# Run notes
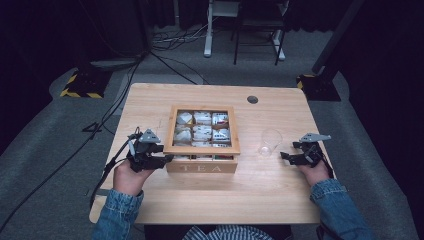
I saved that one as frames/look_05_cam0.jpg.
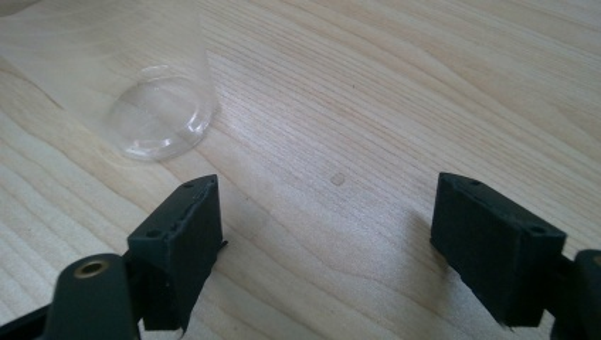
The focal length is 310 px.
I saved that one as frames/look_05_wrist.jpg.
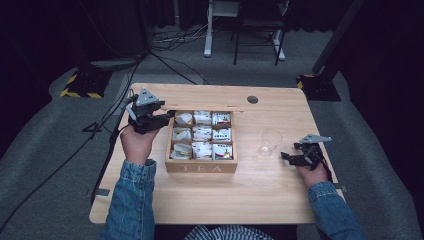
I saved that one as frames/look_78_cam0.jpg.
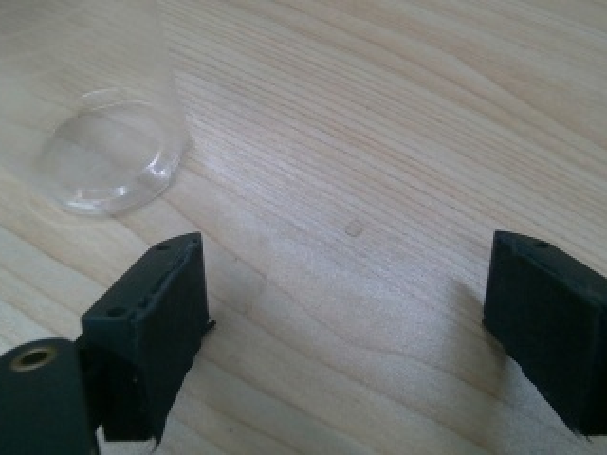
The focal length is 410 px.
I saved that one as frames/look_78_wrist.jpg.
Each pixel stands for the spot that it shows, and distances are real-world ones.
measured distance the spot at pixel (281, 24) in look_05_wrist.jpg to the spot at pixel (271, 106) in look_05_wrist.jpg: 2.2 inches
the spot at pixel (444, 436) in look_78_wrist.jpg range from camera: 3.5 inches
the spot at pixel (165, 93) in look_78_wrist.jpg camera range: 5.6 inches
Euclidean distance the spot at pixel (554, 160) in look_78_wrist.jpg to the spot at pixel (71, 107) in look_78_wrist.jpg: 6.3 inches
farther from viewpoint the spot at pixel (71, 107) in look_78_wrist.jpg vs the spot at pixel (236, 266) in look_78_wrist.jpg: the spot at pixel (71, 107) in look_78_wrist.jpg
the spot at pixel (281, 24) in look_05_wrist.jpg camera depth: 6.3 inches
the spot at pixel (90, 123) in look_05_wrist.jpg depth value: 5.0 inches
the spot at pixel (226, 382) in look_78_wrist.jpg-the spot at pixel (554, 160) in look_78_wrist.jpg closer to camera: the spot at pixel (226, 382) in look_78_wrist.jpg
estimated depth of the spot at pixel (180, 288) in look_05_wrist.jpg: 2.6 inches
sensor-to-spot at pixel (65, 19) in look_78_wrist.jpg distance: 6.5 inches
